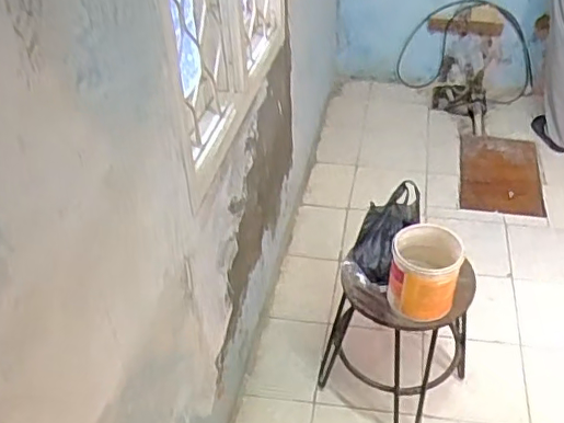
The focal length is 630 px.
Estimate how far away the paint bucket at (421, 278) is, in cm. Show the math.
Edges: (426, 223), (426, 322)
Actual span ≈ 22.2 cm
Span in the image = 322 − 223 = 99 px
Distance from the camera = focal length × actual span ÷ span in the image = 630 × 22.2 ÷ 99 = 141.3 cm
